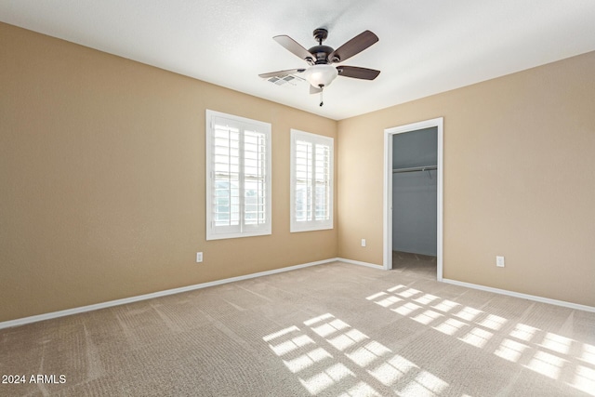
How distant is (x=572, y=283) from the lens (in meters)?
3.21

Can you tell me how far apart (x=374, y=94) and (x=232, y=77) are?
2.04 m

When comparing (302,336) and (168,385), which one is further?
(302,336)

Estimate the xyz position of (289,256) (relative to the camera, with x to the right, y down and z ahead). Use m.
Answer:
(-0.13, 0.96, 4.92)

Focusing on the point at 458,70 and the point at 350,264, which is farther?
the point at 350,264

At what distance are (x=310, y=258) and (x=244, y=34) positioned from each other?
145 inches

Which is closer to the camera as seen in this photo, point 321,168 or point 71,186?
point 71,186

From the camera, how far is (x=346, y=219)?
561cm

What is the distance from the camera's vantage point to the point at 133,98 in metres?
3.38

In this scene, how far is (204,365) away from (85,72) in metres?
3.11

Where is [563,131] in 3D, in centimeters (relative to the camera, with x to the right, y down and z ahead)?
(296, -74, 327)

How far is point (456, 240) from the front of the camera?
163 inches

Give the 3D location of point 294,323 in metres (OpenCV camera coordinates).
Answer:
(-0.03, 1.18, 2.78)

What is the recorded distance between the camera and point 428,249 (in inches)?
244

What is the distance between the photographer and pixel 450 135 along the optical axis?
4.21 meters

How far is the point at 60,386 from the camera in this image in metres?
1.84

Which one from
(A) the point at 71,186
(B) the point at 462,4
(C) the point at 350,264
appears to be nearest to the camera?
(B) the point at 462,4

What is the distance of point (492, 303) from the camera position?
3.34 m

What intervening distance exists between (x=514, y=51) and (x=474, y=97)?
2.89ft

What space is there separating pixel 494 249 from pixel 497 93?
6.55 feet

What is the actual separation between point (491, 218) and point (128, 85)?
4.72 metres

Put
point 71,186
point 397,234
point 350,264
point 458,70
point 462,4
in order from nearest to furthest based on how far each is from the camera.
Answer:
point 462,4 → point 71,186 → point 458,70 → point 350,264 → point 397,234

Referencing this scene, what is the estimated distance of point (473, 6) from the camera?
2.41 metres
